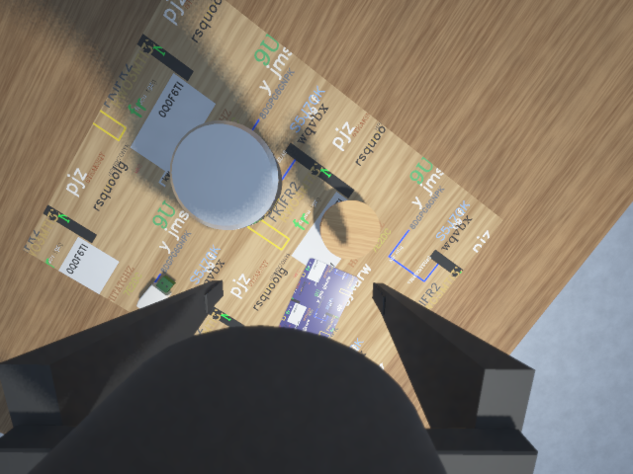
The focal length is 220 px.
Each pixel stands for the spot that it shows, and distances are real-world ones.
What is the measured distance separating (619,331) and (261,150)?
176.1cm

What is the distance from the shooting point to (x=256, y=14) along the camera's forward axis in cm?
18.7

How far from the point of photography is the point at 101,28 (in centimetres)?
18.4

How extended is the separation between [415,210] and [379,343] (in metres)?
0.14

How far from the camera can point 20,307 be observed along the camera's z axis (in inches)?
8.47

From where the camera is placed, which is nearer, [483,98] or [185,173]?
[185,173]

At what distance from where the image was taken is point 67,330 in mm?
220

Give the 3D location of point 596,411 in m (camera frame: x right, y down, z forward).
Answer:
(1.384, 0.862, 1.070)

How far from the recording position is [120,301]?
0.21 meters

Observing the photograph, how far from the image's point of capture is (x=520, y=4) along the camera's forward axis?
0.19 m

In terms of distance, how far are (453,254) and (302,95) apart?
0.21 metres

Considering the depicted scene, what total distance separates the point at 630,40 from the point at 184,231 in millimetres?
451

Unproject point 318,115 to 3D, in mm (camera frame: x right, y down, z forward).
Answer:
(2, -111, 197)

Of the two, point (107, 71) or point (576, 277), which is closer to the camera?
point (107, 71)

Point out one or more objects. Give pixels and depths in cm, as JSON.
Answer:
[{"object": "can", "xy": [226, 176], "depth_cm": 16.8}, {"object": "plug", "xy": [156, 292], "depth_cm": 20.5}, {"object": "cylinder", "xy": [349, 229], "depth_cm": 19.2}, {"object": "card", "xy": [318, 298], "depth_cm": 22.1}]

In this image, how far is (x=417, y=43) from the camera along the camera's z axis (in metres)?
0.19

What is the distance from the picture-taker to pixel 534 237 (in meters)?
0.22

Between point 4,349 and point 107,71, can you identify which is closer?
point 107,71
